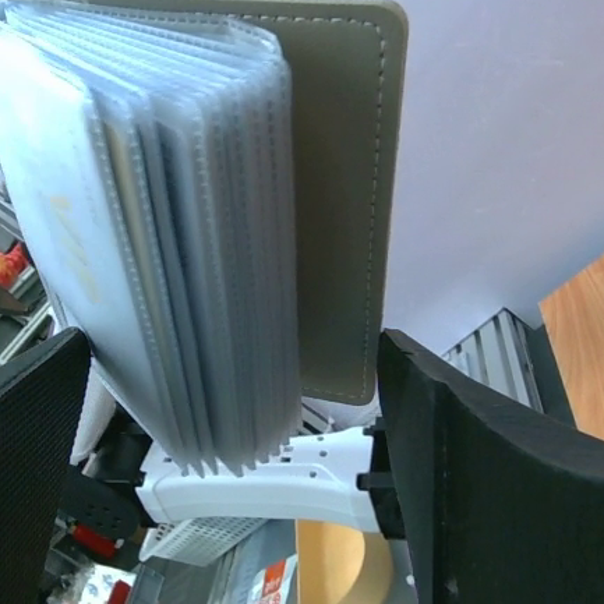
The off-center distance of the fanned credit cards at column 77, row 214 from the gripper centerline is 2.8 cm left.
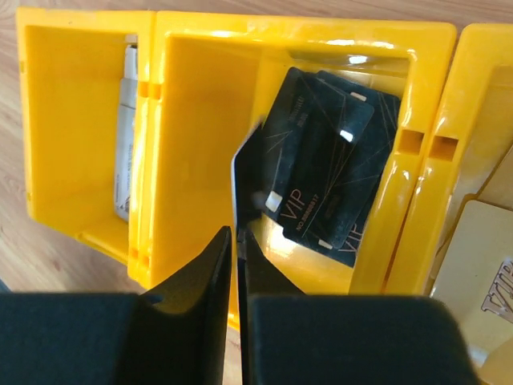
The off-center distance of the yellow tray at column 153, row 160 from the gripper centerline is 4.1 cm left.
